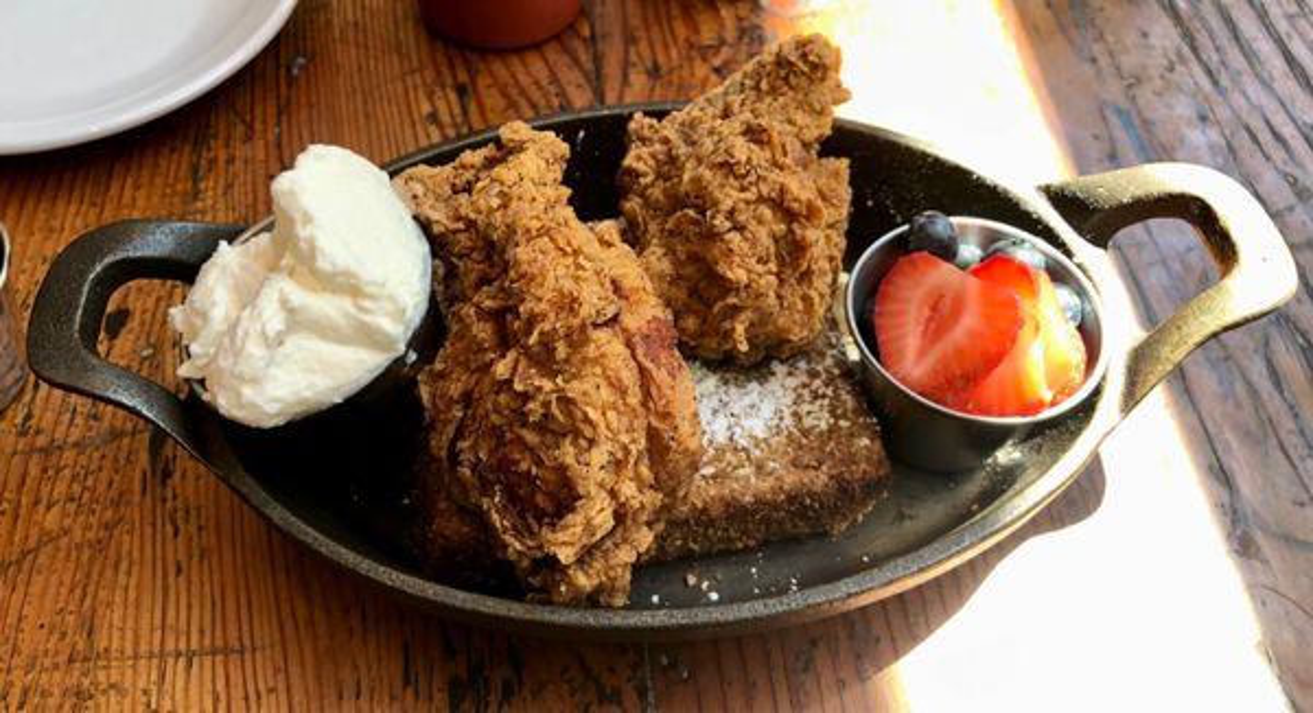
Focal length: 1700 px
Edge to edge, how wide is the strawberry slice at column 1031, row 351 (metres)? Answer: approximately 0.033 metres
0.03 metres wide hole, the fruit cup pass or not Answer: nope
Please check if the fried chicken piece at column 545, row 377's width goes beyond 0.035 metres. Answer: yep
